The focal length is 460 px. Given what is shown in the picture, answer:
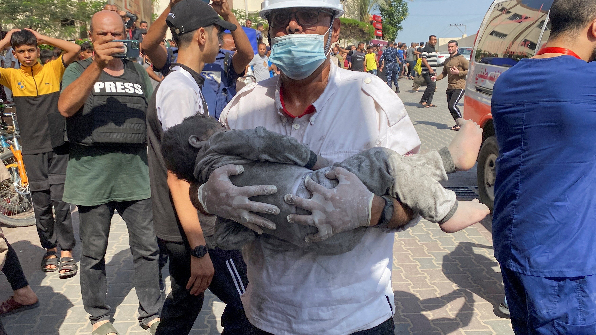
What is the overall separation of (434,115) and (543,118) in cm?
1302

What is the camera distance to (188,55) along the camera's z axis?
116 inches

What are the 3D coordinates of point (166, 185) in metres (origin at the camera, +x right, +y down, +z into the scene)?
(-0.83, 0.11, 2.91)

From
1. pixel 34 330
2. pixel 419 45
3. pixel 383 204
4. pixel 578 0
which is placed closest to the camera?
pixel 383 204

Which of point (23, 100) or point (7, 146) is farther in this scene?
point (7, 146)

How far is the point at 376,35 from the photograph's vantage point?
4125 cm

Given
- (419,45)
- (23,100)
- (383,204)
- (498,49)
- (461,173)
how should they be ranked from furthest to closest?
(419,45) → (461,173) → (498,49) → (23,100) → (383,204)

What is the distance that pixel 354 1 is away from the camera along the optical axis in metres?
50.2

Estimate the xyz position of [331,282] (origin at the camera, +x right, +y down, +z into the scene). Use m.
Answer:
(0.12, 0.41, 1.66)

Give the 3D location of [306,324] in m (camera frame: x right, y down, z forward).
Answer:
(0.03, 0.57, 1.67)

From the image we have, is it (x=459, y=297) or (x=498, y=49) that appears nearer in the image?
(x=459, y=297)

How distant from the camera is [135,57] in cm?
329

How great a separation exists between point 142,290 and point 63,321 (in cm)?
95

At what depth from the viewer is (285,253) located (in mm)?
1700

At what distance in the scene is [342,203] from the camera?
140cm

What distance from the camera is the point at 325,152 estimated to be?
68.5 inches

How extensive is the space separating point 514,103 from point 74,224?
5838mm

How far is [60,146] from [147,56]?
1009 millimetres

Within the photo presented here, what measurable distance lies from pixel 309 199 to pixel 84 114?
260 cm

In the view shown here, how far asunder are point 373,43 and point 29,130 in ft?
106

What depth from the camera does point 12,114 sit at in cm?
714

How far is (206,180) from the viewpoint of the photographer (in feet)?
5.47

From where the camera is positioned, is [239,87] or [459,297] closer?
[459,297]
